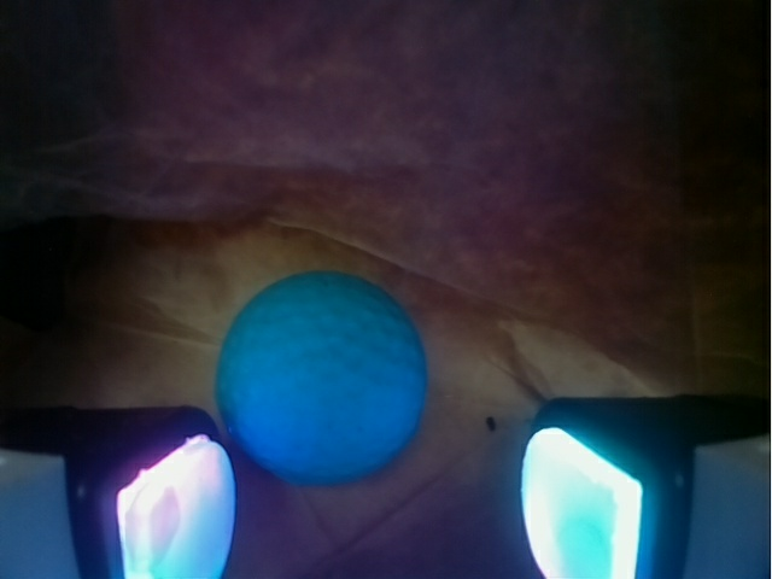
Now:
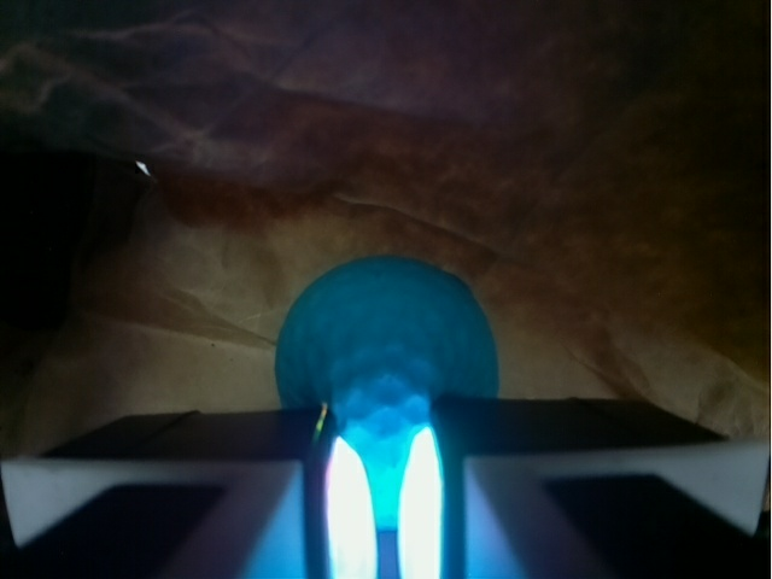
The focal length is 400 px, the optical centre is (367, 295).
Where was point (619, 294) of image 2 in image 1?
[516, 306]
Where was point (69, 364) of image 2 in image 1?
[62, 354]
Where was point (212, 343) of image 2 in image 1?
[171, 339]
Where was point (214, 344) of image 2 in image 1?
[172, 340]
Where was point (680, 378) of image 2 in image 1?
[581, 382]
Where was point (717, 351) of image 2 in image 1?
[612, 361]
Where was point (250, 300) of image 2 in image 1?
[201, 306]
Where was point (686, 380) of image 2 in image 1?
[587, 385]
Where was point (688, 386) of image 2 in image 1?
[588, 390]
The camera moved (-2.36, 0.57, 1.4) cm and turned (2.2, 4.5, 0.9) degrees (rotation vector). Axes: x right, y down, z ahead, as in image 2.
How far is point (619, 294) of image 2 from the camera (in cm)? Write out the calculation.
In image 1: (516, 306)
Lens distortion: too large to triangulate
Depth by eye ≈ 7.7 cm
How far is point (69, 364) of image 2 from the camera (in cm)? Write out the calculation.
In image 1: (62, 354)
Lens distortion: too large to triangulate
Depth by eye ≈ 6.5 cm
